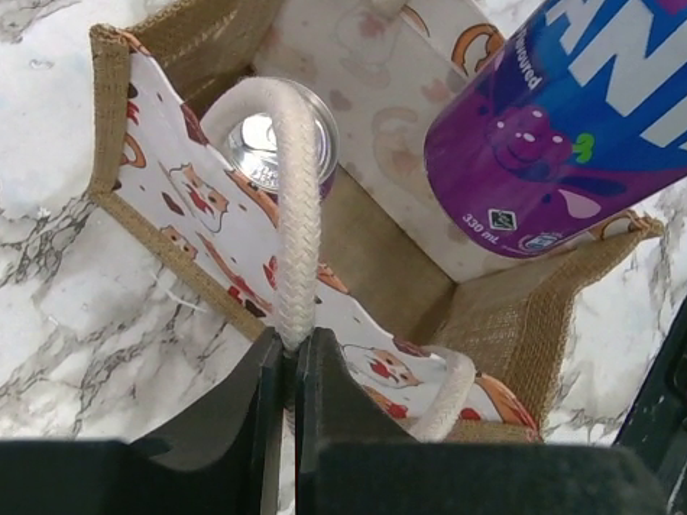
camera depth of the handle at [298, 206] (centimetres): 12.5
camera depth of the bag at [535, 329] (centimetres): 24.1
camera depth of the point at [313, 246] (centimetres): 12.7
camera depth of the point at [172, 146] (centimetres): 22.3
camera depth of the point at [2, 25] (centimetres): 31.5
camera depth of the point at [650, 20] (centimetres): 12.7
